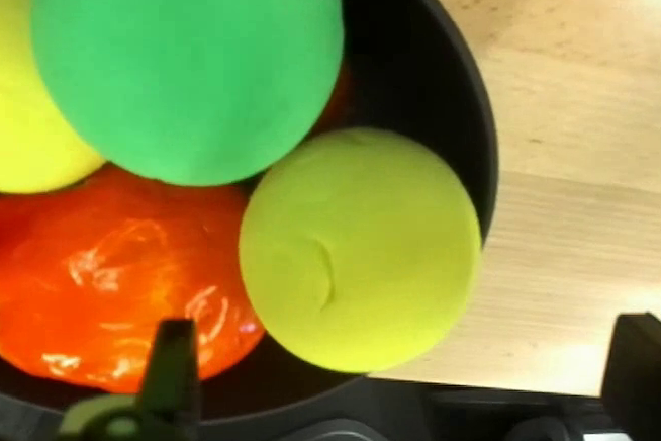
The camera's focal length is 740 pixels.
Would cropping away the left half of the photo leave the smooth green ball located at (187, 43) in it? no
If the two objects switched spots, which would shift right in the camera's view, the smooth green ball located at (187, 43) or the matte yellow-green ball located at (362, 231)? the smooth green ball
